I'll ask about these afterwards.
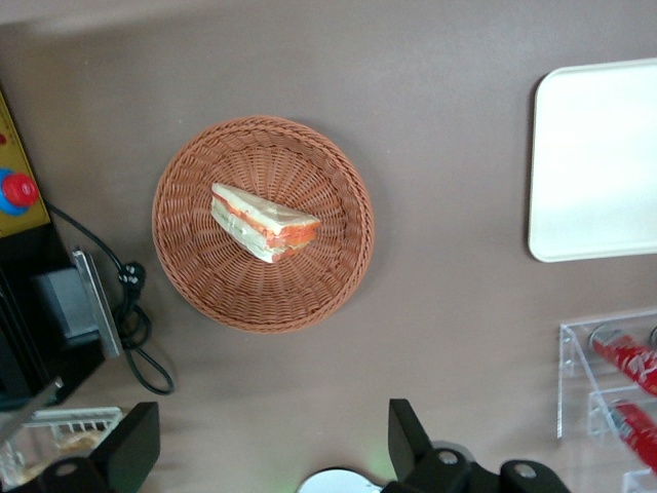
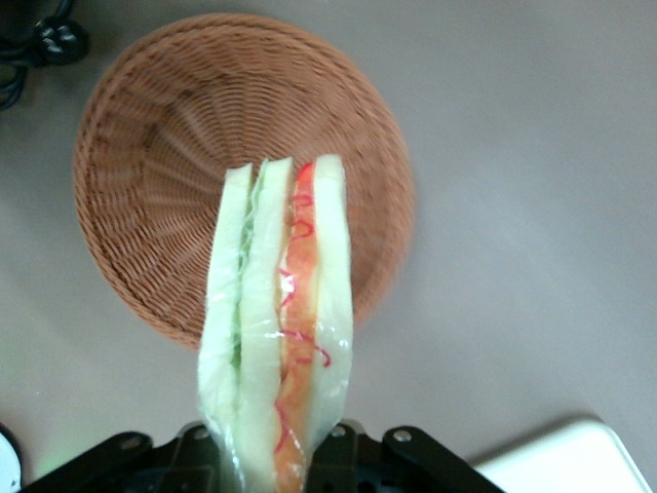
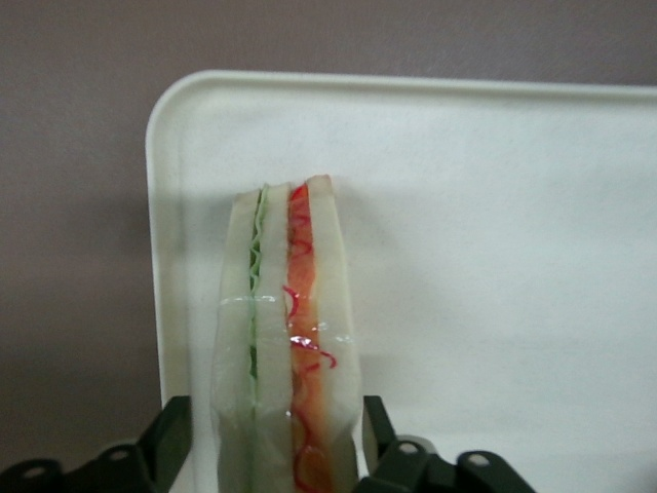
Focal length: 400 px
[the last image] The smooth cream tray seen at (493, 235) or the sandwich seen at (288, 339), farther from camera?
I think the smooth cream tray.
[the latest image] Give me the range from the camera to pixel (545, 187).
Roughly 189 millimeters.
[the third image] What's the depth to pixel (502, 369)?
It's about 207 millimeters away.
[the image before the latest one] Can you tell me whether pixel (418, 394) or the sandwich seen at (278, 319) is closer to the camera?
It looks like the sandwich seen at (278, 319) is nearer.
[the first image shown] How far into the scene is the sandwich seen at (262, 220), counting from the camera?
It's roughly 499 millimeters from the lens.
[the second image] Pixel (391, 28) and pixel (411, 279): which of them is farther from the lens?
I think pixel (411, 279).
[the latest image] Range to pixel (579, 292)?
It's roughly 199 millimeters from the lens.
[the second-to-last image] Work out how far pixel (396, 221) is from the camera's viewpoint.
The camera is 328 millimeters from pixel (396, 221).
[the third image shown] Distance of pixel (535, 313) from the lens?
It's roughly 202 millimeters from the lens.
